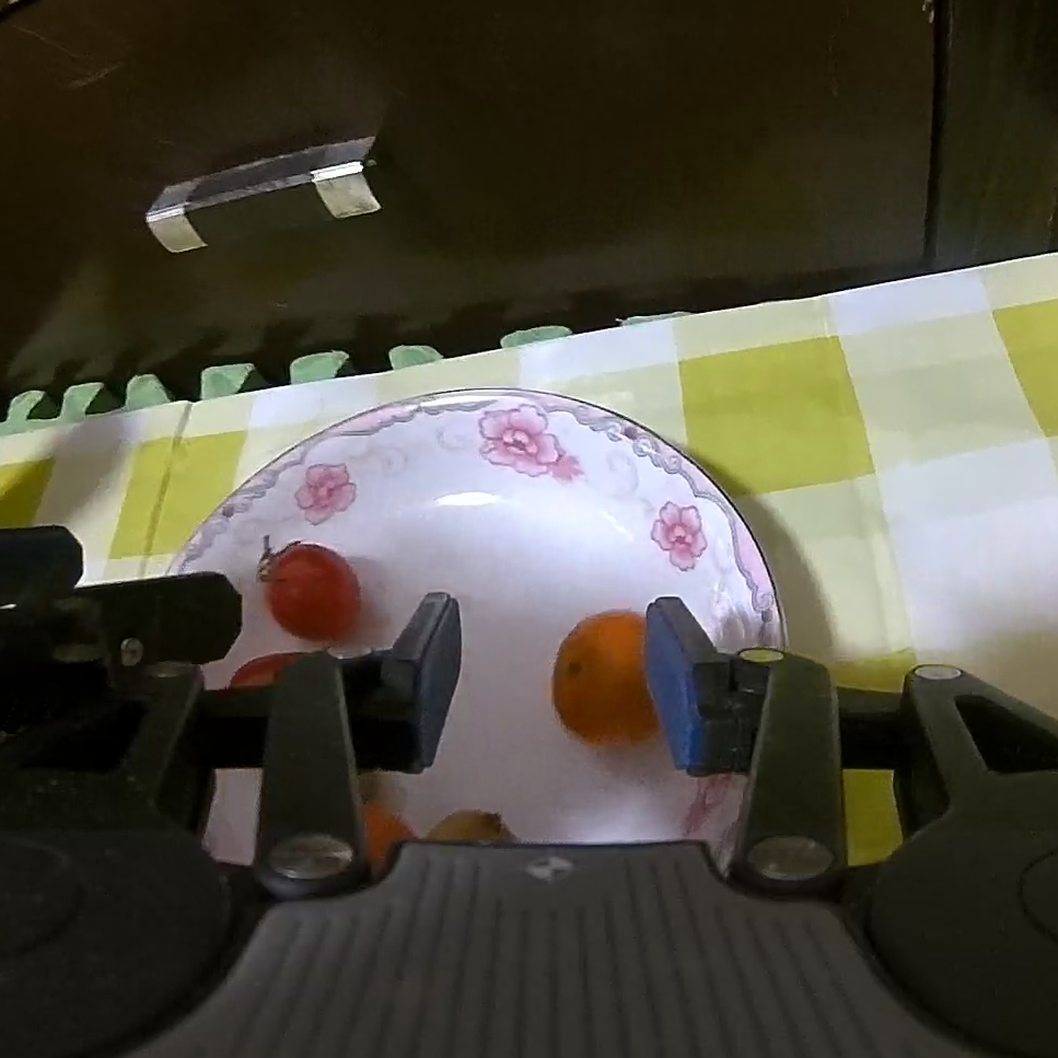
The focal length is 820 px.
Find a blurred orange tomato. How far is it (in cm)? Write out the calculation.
Pixel: (606, 677)
Edges: (592, 616), (610, 748)
Apparent span = √((610 − 592)² + (748 − 616)²) = 133 px
Actual span ≈ 3.2 cm
Distance = focal length × actual span / apparent span = 820 × 3.2 / 133 = 19.7 cm
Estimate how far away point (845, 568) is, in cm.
21.5
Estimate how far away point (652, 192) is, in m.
0.260
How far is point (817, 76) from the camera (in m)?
0.221
